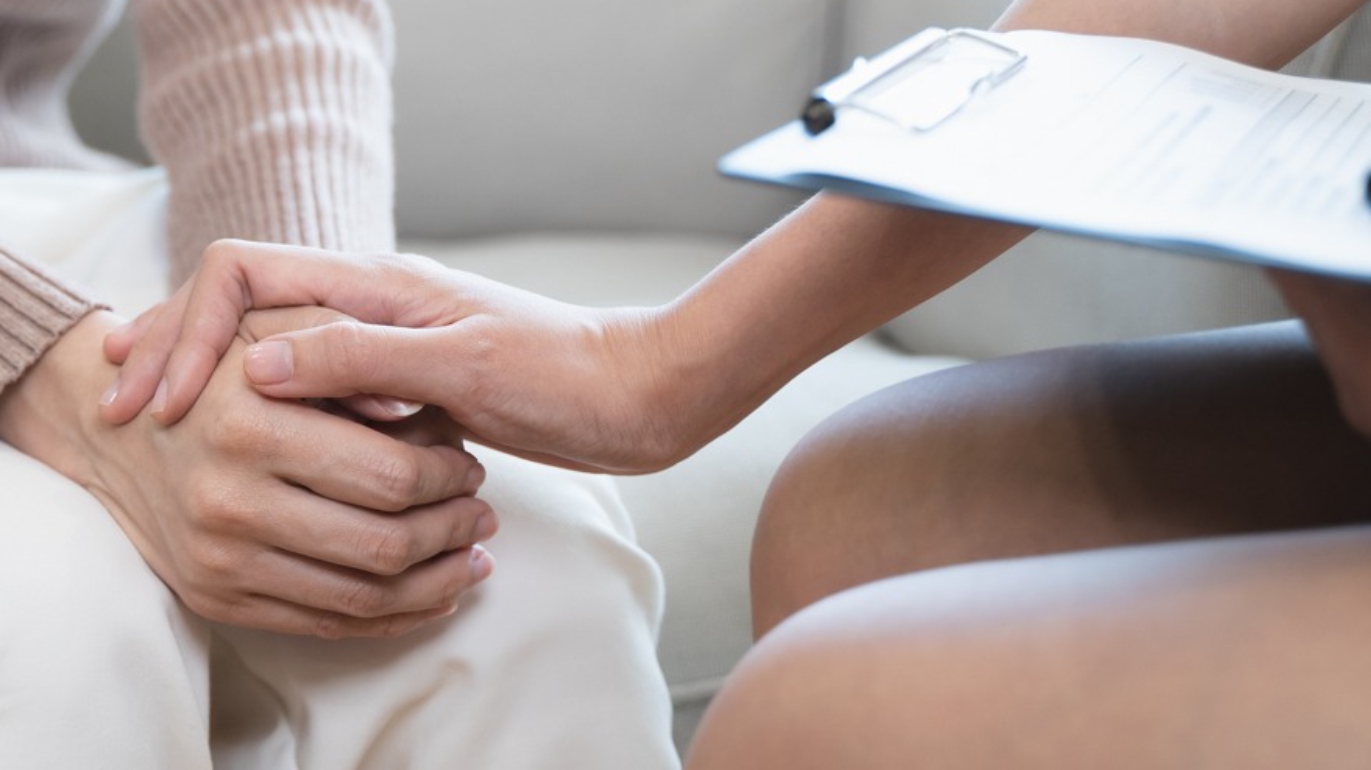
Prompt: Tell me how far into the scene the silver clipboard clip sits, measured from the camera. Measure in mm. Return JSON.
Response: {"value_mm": 981}

